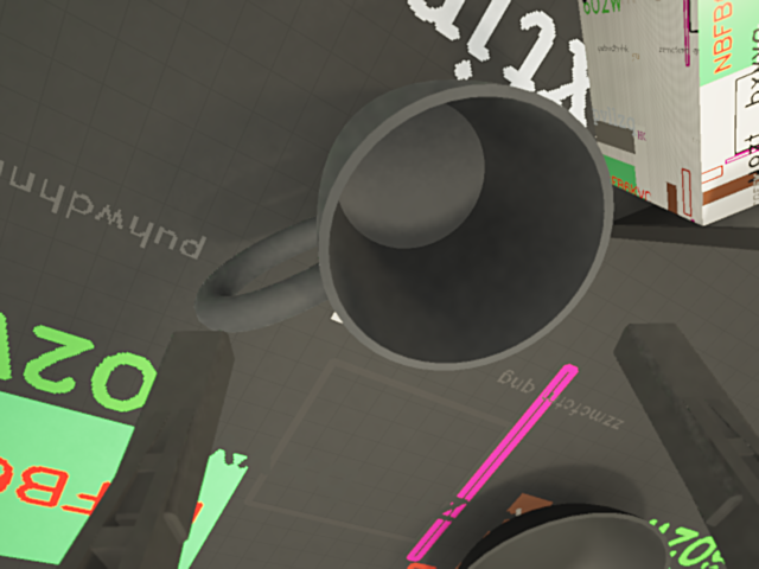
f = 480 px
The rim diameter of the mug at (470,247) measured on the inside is 2.7 inches.
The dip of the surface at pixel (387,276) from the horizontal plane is 82°.
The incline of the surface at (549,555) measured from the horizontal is 0°.
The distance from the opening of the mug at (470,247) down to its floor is 2.6 inches.
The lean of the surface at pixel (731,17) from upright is 90°.
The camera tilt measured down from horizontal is 61°.
